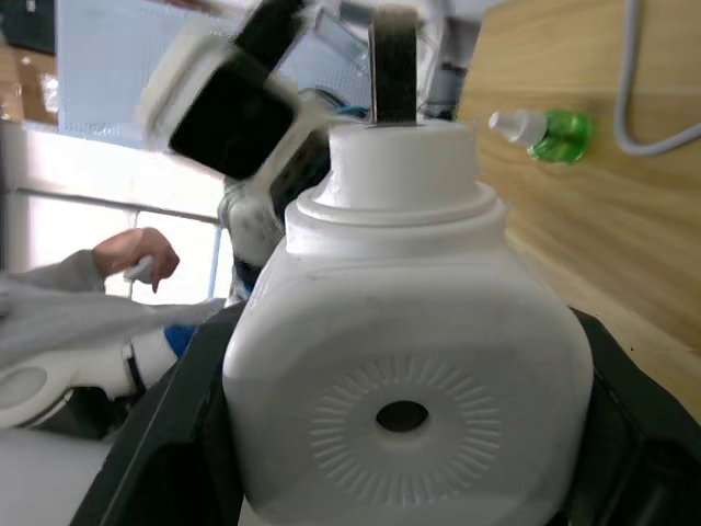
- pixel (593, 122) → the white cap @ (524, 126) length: 5.8 centimetres
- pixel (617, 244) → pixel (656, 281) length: 4.2 centimetres
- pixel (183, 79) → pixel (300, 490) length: 13.7 centimetres
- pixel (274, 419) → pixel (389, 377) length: 1.9 centimetres
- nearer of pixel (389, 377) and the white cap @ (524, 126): Pixel (389, 377)
